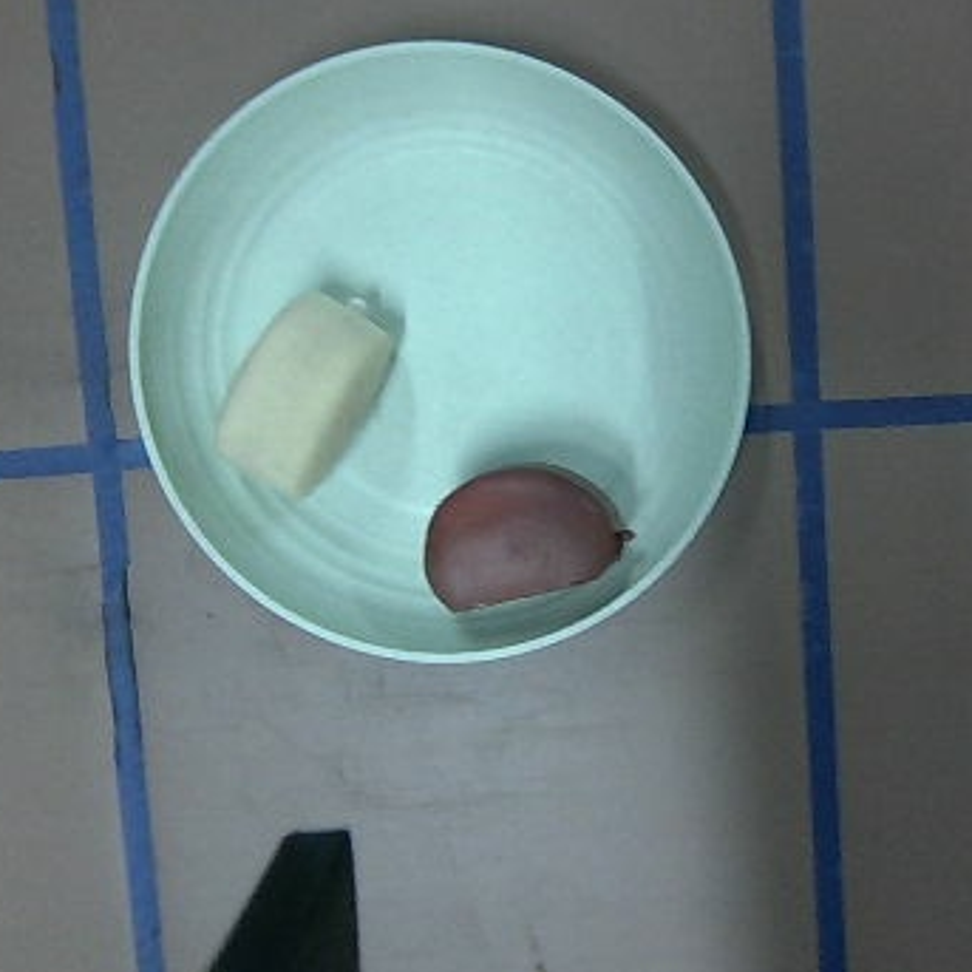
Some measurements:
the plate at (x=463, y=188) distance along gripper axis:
29.5 centimetres
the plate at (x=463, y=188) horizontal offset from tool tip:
7.4 centimetres to the left
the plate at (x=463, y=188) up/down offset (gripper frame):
9.3 centimetres up
